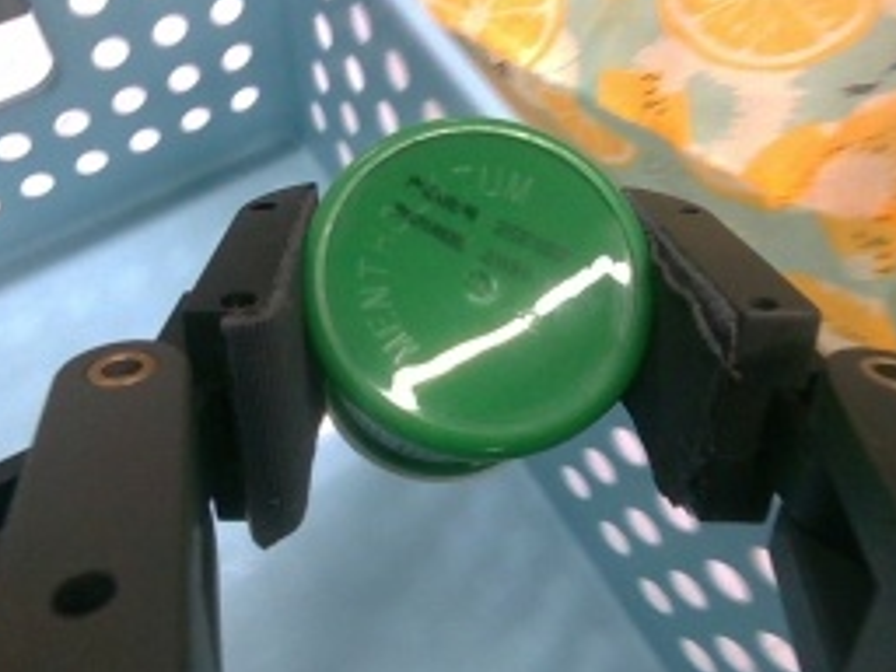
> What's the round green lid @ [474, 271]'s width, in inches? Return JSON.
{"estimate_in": 1.5}
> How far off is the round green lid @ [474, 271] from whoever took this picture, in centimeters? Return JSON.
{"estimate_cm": 8.3}
